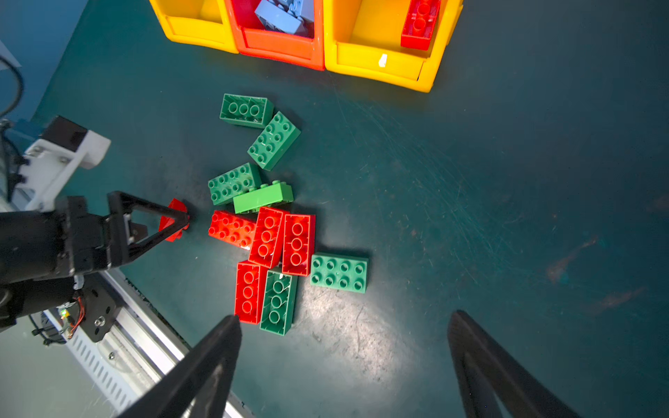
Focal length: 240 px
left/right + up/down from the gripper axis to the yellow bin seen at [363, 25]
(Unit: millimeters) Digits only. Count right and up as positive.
+39, +131

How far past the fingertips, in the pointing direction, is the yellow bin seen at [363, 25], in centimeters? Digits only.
28.2

